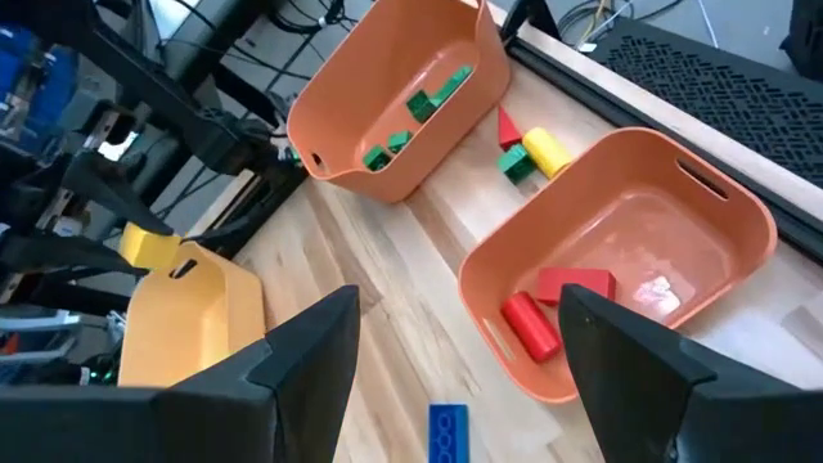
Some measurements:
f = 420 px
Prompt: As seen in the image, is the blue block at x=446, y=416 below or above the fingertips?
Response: The blue block at x=446, y=416 appears below the fingertips in the image.

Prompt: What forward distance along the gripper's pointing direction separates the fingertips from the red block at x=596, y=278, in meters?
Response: 0.22 meters in the pointing direction.

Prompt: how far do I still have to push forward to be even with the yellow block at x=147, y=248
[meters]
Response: Something like 0.21 meters.

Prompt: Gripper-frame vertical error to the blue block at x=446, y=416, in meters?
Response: The TCP, moving up or down in the tool frame to center on the blue block at x=446, y=416, needs to go 0.24 meters down.

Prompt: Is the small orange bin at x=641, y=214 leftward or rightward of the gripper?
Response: Right, judging by the image.

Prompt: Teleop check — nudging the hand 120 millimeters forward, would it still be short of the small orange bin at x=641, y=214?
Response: Yep

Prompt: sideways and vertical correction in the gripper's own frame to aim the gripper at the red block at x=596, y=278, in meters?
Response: To line the gripper up with the red block at x=596, y=278 in its own frame, it should move 0.14 meters to the right and 0.10 meters down.

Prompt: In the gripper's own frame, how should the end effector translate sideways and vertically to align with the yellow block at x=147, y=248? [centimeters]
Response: The alignment correction needed for the yellow block at x=147, y=248 in the end effector's frame is 23 centimeters to the left and 7 centimeters down.

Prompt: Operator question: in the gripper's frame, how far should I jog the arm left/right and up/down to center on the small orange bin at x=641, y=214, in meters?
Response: It's 0.19 meters to the right and 0.06 meters down.

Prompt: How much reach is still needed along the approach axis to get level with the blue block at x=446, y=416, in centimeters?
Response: It's 21 centimeters.

